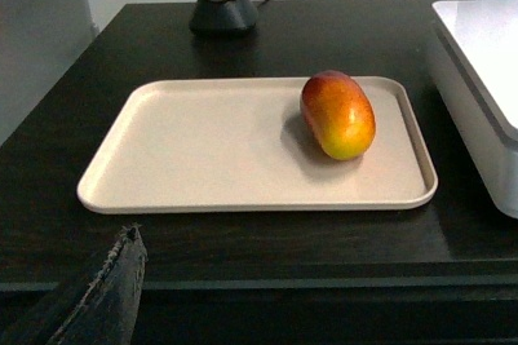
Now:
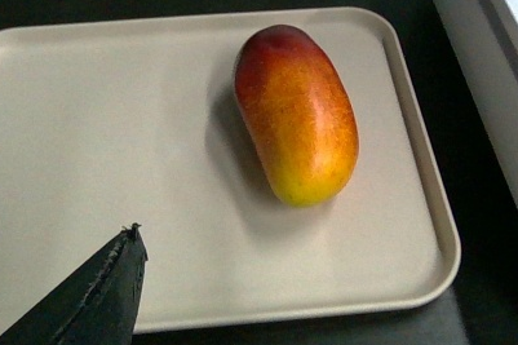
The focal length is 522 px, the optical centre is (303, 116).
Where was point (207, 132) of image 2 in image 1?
[281, 133]
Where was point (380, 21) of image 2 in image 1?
[394, 83]
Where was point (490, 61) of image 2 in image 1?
[455, 84]
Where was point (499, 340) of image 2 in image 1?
[461, 229]
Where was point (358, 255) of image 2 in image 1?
[374, 188]
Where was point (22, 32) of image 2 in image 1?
[167, 84]
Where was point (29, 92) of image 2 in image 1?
[170, 113]
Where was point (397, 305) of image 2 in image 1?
[396, 205]
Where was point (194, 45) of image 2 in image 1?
[274, 95]
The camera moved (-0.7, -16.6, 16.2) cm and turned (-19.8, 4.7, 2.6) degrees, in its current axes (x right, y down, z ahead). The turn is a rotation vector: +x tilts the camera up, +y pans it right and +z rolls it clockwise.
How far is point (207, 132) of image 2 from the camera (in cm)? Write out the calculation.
In image 1: (281, 133)
Lens distortion: small
With the camera's turn undone = (281, 133) rotated by (19.8, -4.7, -2.6) degrees = (232, -51)
Disparity in y = -51 - 132 = -183 px
Pixels from centre = -51 - 116 = -167 px
Depth = (focal length * move down - pixels from centre * move ahead) / disparity = (522 * (-16.6) - (-167) * 16.2) / (-183) = (-8665.2 - (-2705.4)) / (-183) = -5959.8 / (-183) = 32.6 cm
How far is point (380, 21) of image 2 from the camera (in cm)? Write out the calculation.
In image 1: (394, 83)
Lens distortion: small
With the camera's turn undone = (394, 83) rotated by (19.8, -4.7, -2.6) degrees = (350, -112)
Disparity in y = -112 - 21 = -133 px
Pixels from centre = -112 - 116 = -228 px
Depth = (focal length * move down - pixels from centre * move ahead) / disparity = (522 * (-16.6) - (-228) * 16.2) / (-133) = (-8665.2 - (-3693.6)) / (-133) = -4971.6 / (-133) = 37.4 cm
